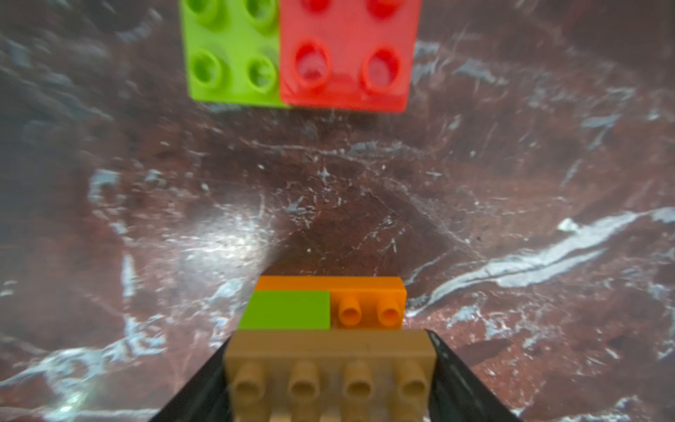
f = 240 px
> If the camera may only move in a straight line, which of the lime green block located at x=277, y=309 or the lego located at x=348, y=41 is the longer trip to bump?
The lime green block
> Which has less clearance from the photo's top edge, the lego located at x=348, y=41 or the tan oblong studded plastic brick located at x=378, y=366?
The lego
